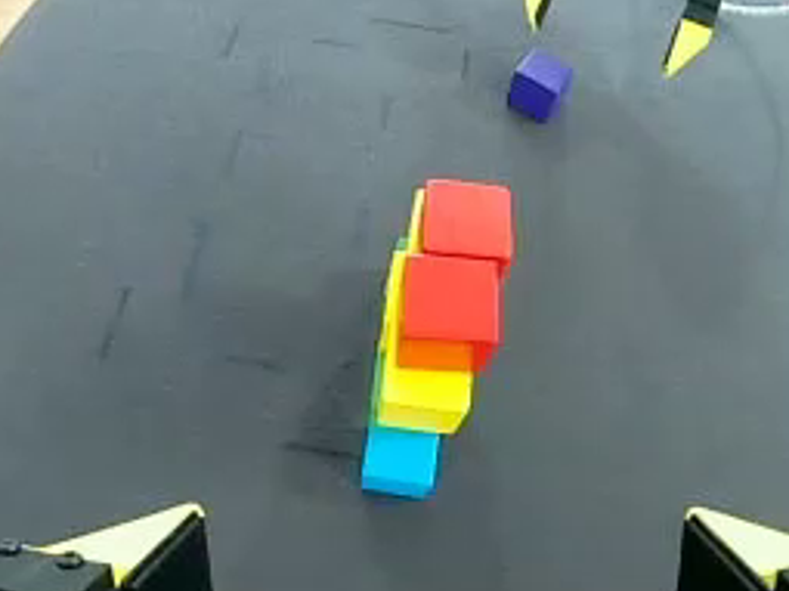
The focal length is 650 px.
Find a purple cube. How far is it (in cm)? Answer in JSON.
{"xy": [539, 88], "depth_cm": 39.6}
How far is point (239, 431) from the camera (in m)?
0.293
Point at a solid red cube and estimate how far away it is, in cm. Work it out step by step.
Position in the image: (468, 218)
Edge pixels: (422, 222), (511, 230)
Span in pixels = sqrt((511 - 422)**2 + (230 - 222)**2) = 89 px
True span ~ 3.2 cm
Depth = focal length * true span / span in pixels = 650 * 3.2 / 89 = 23.4 cm
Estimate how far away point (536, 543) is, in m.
0.290
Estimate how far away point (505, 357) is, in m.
0.334
